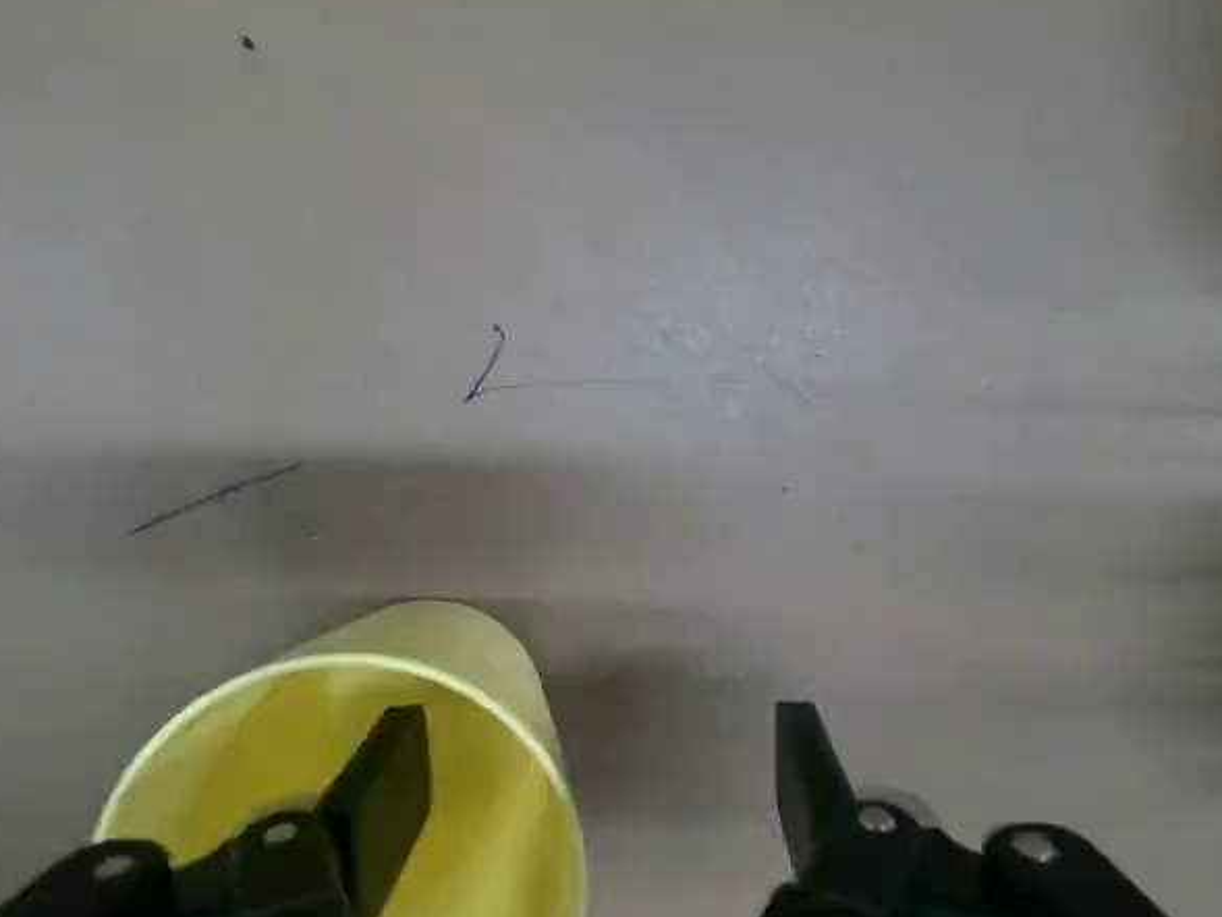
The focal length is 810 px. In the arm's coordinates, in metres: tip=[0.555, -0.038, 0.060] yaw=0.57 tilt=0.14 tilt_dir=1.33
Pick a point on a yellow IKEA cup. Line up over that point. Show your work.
Yellow IKEA cup: pixel (494, 870)
Spot straight below the gripper: (598, 649)
Gap right in the image ≈ -0.025 m
Gap up in the image ≈ -0.037 m
Image right, in the arm's axes = (cos(yaw), sin(yaw)) = (cos(0.57), sin(0.57)) = (0.842, 0.540)
Image up, in the arm's axes = (-sin(yaw), cos(yaw)) = (-0.540, 0.842)
Move = gap right · image right + gap up · image up = -0.025 · (0.842, 0.540) + (-0.037) · (-0.540, 0.842) = (-0.001, -0.045) m
Goal = tip + move = (0.555, -0.038) + (-0.001, -0.045) = (0.554, -0.083) m
Length of the move = √((-0.001)² + (-0.045)²) = 0.045 m
Lined up before moving (within 0.02 m)? 0.045 ≥ 0.02, so no
